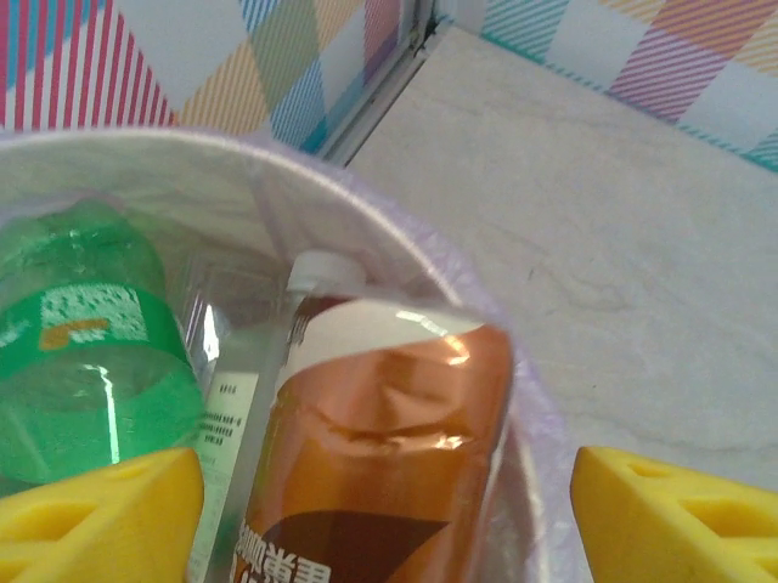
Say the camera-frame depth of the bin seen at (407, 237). 153 millimetres.
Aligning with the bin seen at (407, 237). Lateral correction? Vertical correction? Right: 8 millimetres; up: 21 millimetres.
